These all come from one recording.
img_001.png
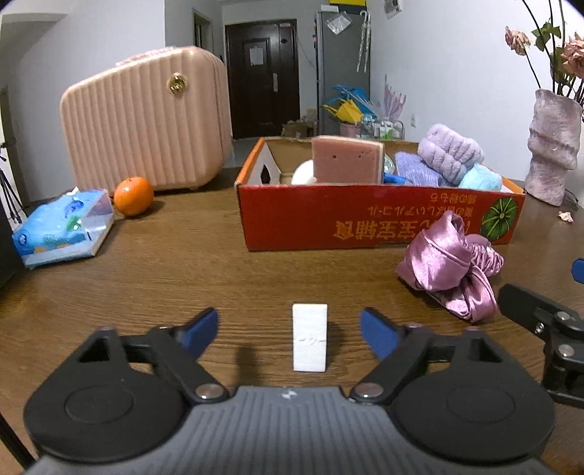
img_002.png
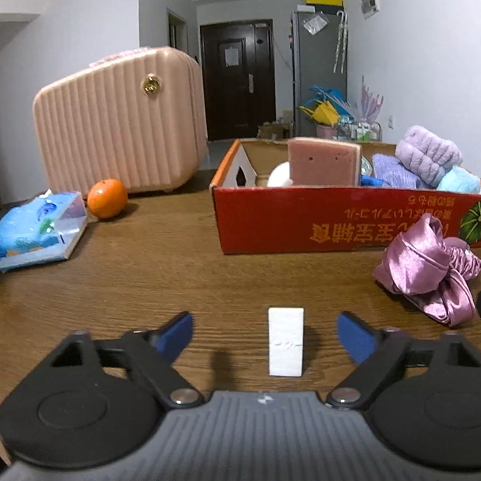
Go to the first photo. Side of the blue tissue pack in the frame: left.
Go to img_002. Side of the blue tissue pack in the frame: left.
